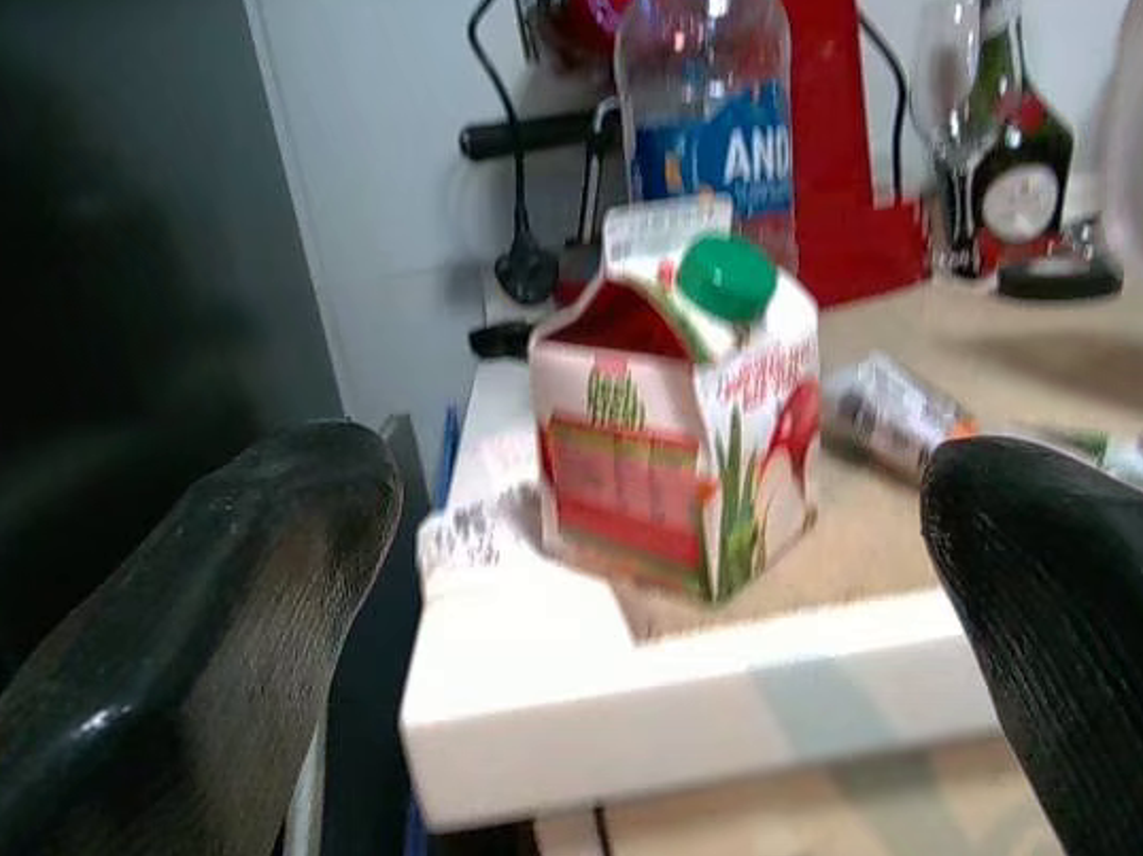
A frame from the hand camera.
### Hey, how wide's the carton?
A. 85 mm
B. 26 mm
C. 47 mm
A. 85 mm

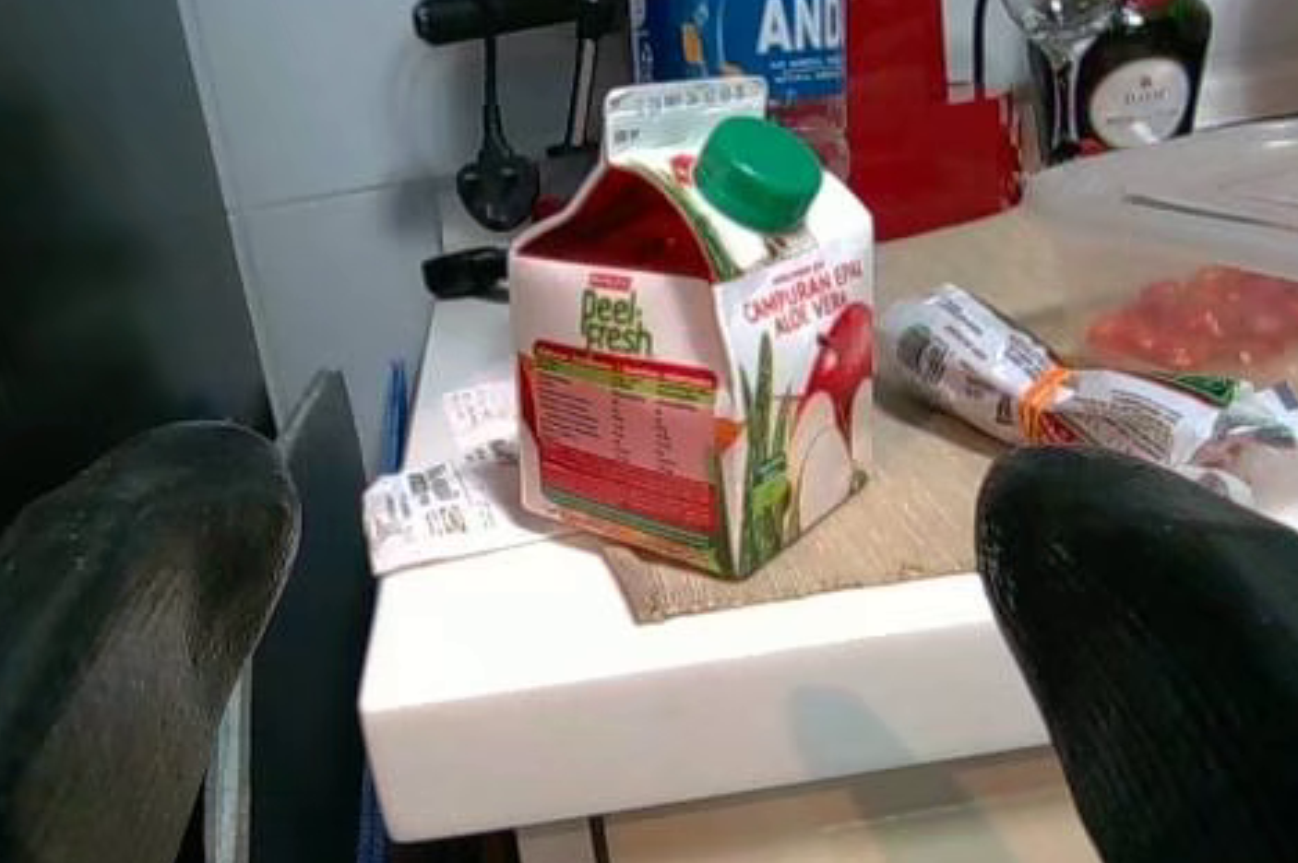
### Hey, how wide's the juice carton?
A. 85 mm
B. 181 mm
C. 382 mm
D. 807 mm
A. 85 mm

